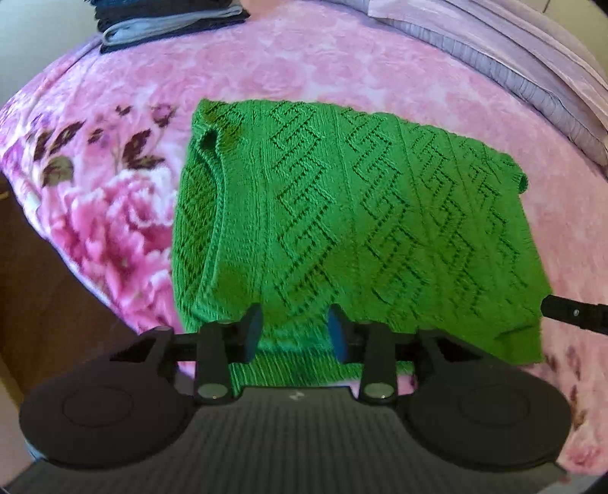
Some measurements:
### Need depth of the green knit sweater seen at column 342, row 212 from the camera.
22 cm.

### I want to know how far the surface at column 163, row 200 is from the surface at column 113, row 175.
8 cm.

### From this vantage point, how far off is the surface at column 307, row 42?
45 cm.

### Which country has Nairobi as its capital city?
Kenya

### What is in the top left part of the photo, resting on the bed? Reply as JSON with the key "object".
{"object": "stack of folded fabric"}

### The green knit sweater seen at column 342, row 212 is how far from the surface at column 347, row 388?
17 cm.

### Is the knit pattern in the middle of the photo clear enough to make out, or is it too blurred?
Clear enough to make out

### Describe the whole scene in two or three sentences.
A green knitted garment with an openwork pattern lies folded on a bed with a pink floral cover. A black two-jawed gripper reaches in from the bottom of the view. A stack of dark and grey-blue folded fabric sits at the top left, and lilac and grey bedding is at the top right.

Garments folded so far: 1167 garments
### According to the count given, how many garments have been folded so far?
1167 garments

